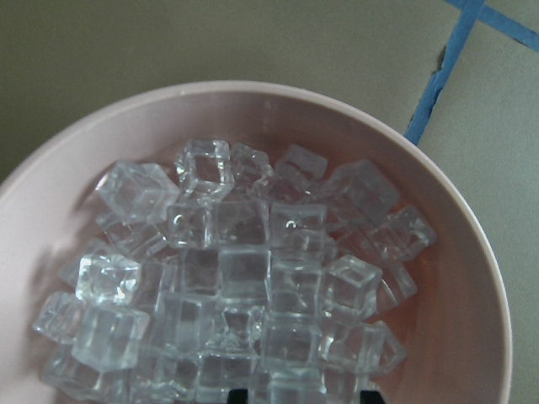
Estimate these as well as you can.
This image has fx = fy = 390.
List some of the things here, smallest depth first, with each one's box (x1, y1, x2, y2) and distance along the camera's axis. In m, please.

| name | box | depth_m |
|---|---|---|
| pink bowl | [0, 82, 512, 404] | 0.165 |
| clear plastic ice cube | [72, 306, 150, 372] | 0.166 |
| clear plastic ice cube | [75, 254, 141, 305] | 0.167 |
| clear plastic ice cube | [97, 161, 179, 223] | 0.168 |
| clear plastic ice cube | [32, 291, 84, 344] | 0.169 |
| clear plastic ice cube | [219, 246, 270, 305] | 0.170 |
| clear plastic ice cube | [149, 292, 216, 356] | 0.171 |
| clear plastic ice cube | [96, 212, 168, 262] | 0.171 |
| clear plastic ice cube | [130, 347, 200, 404] | 0.172 |
| clear plastic ice cube | [267, 259, 322, 318] | 0.172 |
| clear plastic ice cube | [270, 203, 327, 262] | 0.172 |
| clear plastic ice cube | [213, 199, 270, 246] | 0.172 |
| clear plastic ice cube | [196, 350, 255, 404] | 0.173 |
| clear plastic ice cube | [42, 345, 129, 404] | 0.173 |
| clear plastic ice cube | [261, 314, 321, 370] | 0.173 |
| clear plastic ice cube | [175, 139, 234, 203] | 0.174 |
| clear plastic ice cube | [323, 255, 382, 322] | 0.176 |
| clear plastic ice cube | [231, 142, 274, 197] | 0.179 |
| blue tape | [404, 0, 485, 145] | 0.235 |

